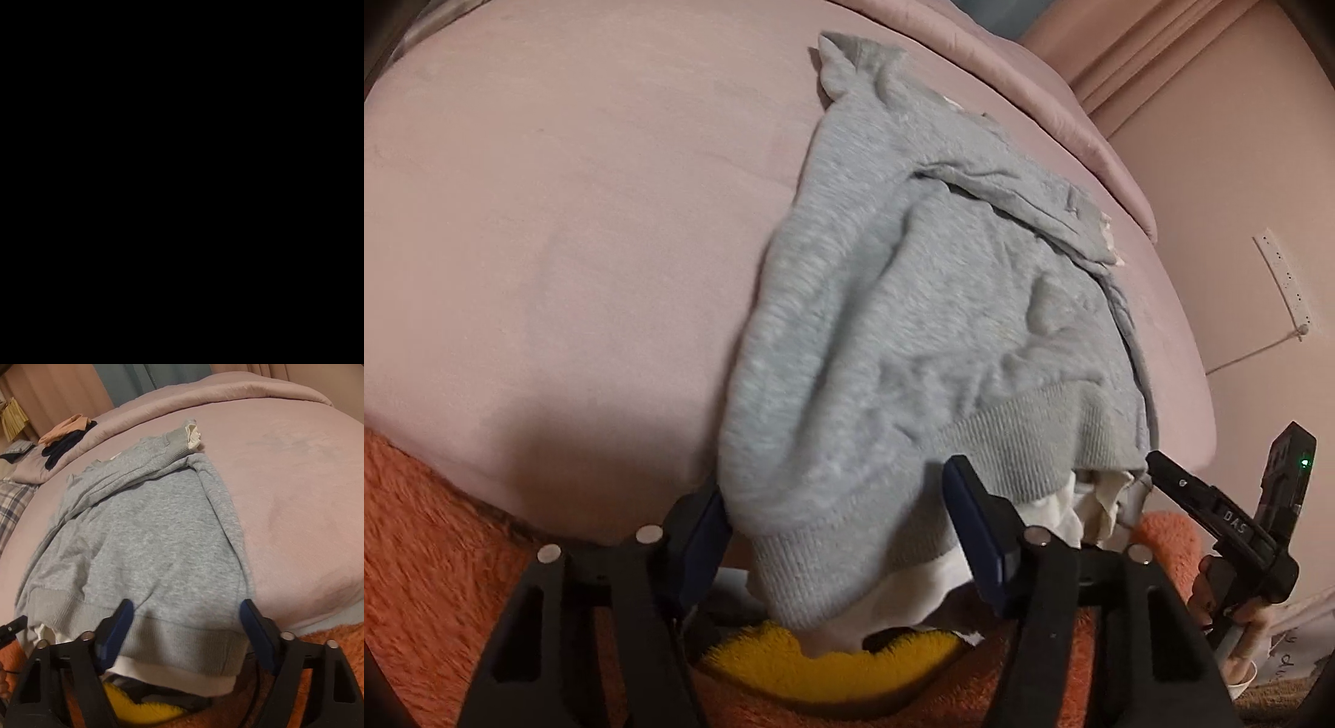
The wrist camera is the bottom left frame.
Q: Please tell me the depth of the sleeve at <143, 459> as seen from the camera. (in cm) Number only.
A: 28.1
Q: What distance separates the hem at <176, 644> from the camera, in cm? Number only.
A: 11.2
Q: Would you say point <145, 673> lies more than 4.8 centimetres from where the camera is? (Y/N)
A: Y
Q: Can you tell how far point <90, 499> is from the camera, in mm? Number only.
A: 253
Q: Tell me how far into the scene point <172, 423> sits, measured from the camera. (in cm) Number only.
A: 43.3
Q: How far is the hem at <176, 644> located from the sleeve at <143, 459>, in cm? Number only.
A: 29.0
